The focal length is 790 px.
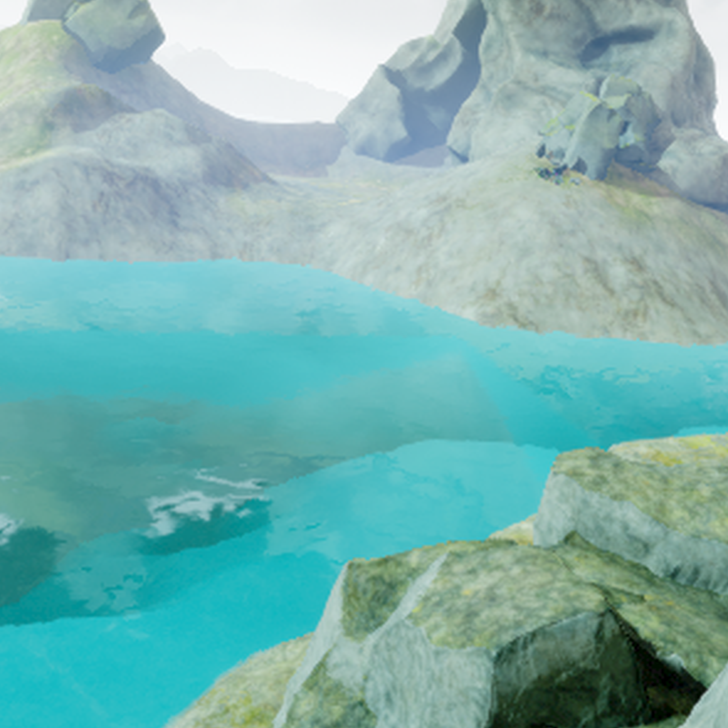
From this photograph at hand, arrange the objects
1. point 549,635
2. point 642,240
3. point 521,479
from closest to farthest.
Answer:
point 549,635 → point 521,479 → point 642,240

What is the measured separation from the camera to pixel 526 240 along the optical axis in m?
38.7

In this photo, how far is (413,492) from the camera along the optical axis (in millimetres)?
21163

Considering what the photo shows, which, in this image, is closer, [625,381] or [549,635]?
[549,635]

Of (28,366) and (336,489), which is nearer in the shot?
(336,489)

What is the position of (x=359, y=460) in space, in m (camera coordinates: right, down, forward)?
(-0.14, 3.01, 24.73)

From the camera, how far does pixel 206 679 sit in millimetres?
12816

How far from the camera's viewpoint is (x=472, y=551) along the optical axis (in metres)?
7.97

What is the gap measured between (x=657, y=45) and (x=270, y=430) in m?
37.1

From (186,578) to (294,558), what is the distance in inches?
107

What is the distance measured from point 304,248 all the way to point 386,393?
1429 centimetres

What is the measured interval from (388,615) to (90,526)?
2215 cm

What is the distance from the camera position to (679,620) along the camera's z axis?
26.2 ft

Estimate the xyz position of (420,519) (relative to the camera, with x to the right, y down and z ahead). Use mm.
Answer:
(1434, 3893, 19787)

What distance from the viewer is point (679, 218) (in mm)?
42870

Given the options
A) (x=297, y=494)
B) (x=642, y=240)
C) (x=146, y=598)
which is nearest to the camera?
(x=146, y=598)

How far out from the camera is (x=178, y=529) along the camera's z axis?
24402mm

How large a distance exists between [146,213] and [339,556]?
30253mm

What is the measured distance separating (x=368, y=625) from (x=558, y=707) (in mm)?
2160

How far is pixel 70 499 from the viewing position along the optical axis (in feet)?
94.9

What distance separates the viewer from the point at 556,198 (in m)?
40.6

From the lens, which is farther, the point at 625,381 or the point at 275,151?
the point at 275,151

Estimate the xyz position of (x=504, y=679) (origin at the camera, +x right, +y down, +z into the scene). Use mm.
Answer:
(1153, 2580, 6440)
